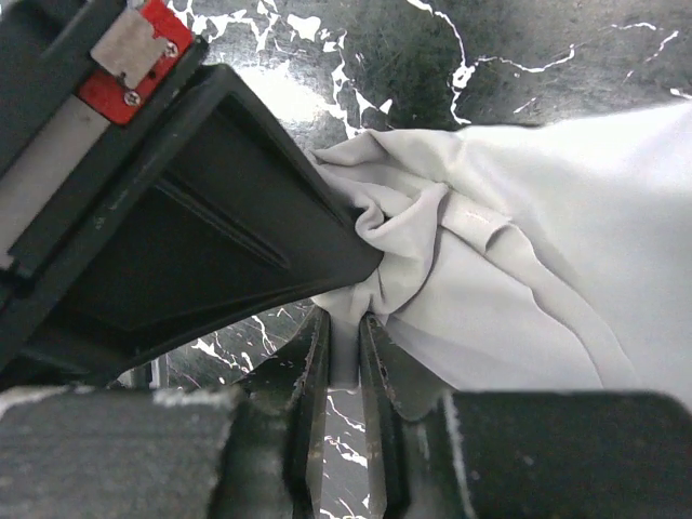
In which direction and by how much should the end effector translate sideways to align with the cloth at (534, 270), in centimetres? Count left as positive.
-5.4

